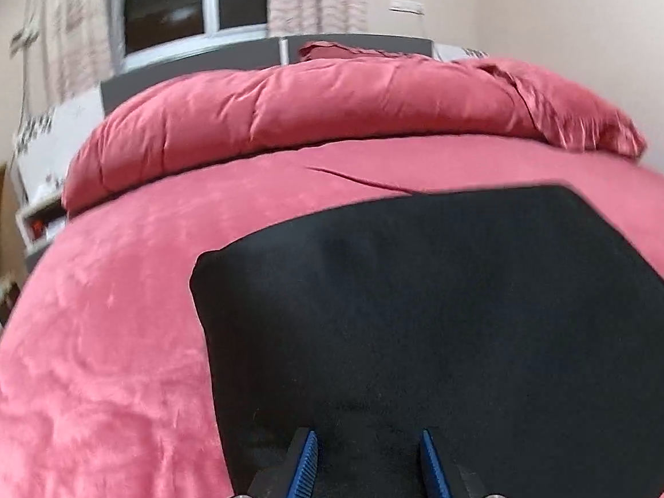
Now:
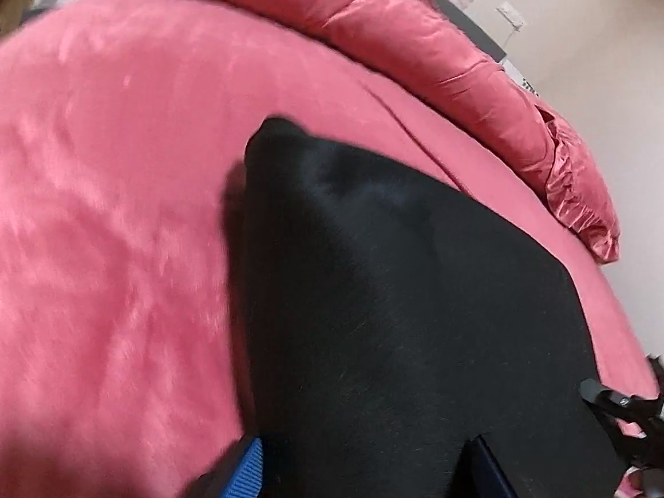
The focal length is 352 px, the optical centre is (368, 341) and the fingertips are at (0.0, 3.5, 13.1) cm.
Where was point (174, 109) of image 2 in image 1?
[150, 300]
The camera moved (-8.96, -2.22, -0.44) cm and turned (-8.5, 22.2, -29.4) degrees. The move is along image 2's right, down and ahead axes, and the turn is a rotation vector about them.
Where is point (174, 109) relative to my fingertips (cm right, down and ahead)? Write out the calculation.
In image 1: (150, 300)
Lens distortion: noticeable, but triangulation still works here
With the camera's turn undone = (150, 300) rotated by (8.5, -22.2, 29.4) degrees = (-34, 18)
Disparity in x = -34 - 174 = -208 px
Pixels from centre = -34 - 368 = -402 px
Depth = (focal length × move right - pixels from centre × move ahead) / disparity = (352 × (-8.96) - (-402) × (-0.44)) / (-208) = (-3153.92 - 176.88) / (-208) = -3330.8 / (-208) = 16.0 cm
Right of the camera ≈ -12.2 cm
Down from the camera ≈ -14.6 cm
Offset = (right, down, depth) - fingertips = (-12.2, -14.6, 16.0) - (0.0, 3.5, 13.1) = (-12.2, -18.1, 2.9) cm
Would the fingertips close on that exact spot? no
